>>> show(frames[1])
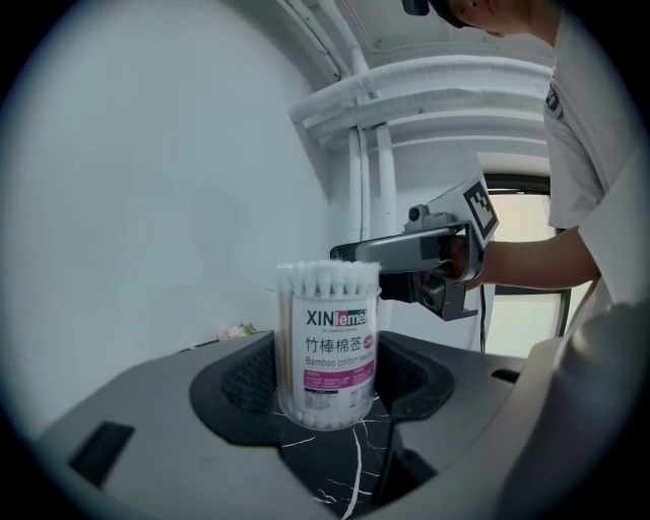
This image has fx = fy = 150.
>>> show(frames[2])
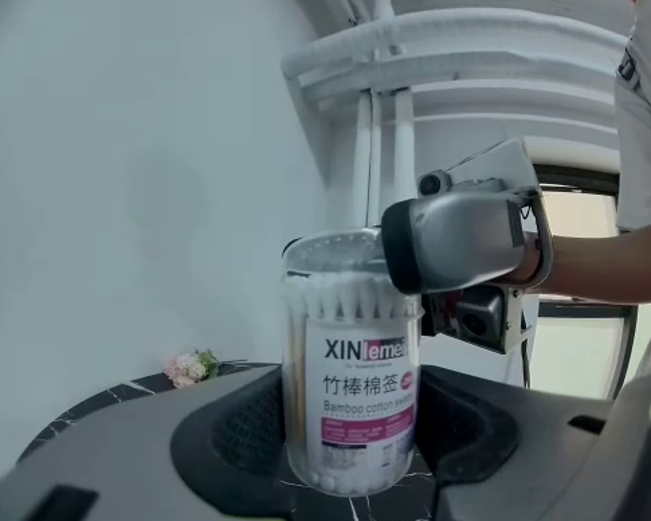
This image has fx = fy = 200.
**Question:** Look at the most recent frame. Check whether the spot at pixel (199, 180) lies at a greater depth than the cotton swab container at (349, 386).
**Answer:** Yes.

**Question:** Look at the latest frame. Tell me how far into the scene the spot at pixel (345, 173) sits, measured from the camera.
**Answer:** 1204 mm, roughly.

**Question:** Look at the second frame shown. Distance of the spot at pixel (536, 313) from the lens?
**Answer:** The spot at pixel (536, 313) sits about 654 mm away.

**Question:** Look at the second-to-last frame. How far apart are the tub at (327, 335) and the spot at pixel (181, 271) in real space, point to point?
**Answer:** My estimate is 608 mm.

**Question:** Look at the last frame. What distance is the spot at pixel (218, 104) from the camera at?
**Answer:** About 587 mm from the camera.

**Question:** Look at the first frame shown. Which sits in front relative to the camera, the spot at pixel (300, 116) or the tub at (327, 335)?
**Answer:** The closer one is the tub at (327, 335).

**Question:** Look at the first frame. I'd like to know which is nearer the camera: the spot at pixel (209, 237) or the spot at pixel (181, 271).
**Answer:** Looks like the spot at pixel (181, 271).

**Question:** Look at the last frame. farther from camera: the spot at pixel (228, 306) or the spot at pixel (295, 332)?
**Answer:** Probably the spot at pixel (228, 306).

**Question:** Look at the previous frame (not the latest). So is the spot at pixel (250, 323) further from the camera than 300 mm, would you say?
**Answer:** Yes.

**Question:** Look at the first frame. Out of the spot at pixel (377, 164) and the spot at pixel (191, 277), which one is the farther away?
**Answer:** I think the spot at pixel (377, 164).

